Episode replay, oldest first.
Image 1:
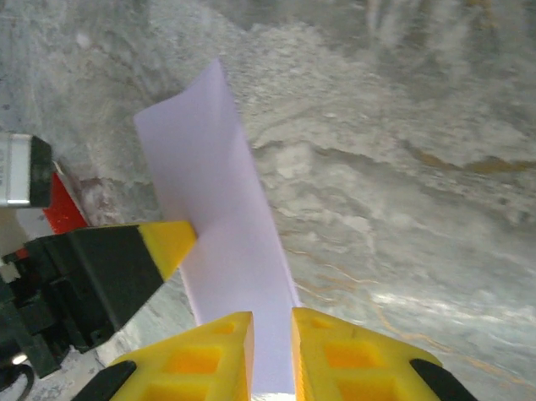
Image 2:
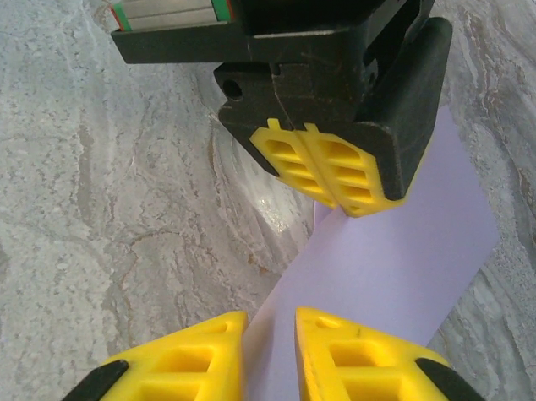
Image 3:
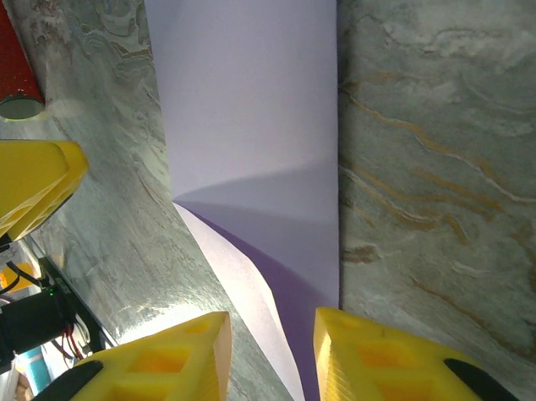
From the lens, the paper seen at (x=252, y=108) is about 4.9 inches away.
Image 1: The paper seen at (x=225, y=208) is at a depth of 8.2 inches.
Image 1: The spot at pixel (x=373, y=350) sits 2.7 inches from the camera.
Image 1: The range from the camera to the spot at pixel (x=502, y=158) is 3.8 inches.
